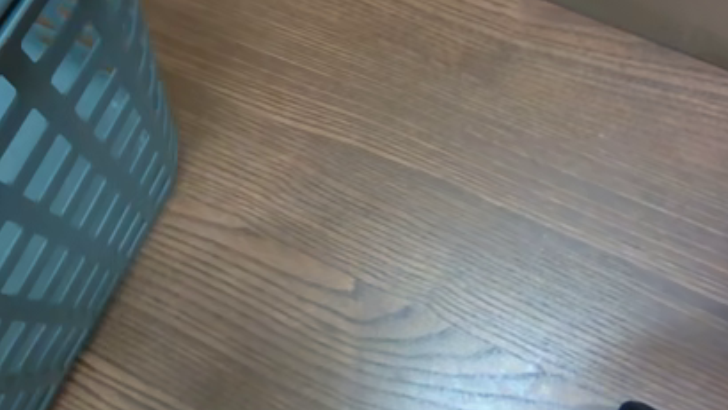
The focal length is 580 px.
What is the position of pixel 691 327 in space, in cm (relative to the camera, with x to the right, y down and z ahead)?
(21.0, 8.0, 39.6)

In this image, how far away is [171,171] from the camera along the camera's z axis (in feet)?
1.202

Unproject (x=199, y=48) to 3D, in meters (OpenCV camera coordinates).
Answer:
(-0.125, -0.118, 0.431)

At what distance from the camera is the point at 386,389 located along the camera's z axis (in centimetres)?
36.8

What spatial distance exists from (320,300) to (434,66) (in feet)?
0.631

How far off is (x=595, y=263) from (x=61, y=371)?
0.347 m

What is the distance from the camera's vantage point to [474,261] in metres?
0.397

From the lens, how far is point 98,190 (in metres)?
0.259

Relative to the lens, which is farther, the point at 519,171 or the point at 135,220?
the point at 519,171

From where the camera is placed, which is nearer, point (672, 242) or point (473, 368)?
point (473, 368)

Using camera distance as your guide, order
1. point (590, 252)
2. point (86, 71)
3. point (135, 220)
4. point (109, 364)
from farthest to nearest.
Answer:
point (590, 252) → point (109, 364) → point (135, 220) → point (86, 71)

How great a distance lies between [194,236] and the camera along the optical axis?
15.25 inches

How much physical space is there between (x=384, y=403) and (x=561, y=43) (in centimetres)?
29.2

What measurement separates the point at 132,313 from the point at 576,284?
29.6 centimetres

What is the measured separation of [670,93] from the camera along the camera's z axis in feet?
1.462

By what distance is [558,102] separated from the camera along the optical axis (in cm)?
43.7

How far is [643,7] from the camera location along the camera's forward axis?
17.29 inches

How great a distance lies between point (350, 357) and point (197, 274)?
0.382ft

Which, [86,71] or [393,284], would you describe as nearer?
[86,71]

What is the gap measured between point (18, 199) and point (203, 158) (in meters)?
0.217

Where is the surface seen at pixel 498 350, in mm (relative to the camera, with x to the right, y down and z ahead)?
(85, 94, 381)

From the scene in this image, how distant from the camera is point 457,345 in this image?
0.380m

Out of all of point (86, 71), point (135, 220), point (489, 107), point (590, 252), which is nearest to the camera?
point (86, 71)
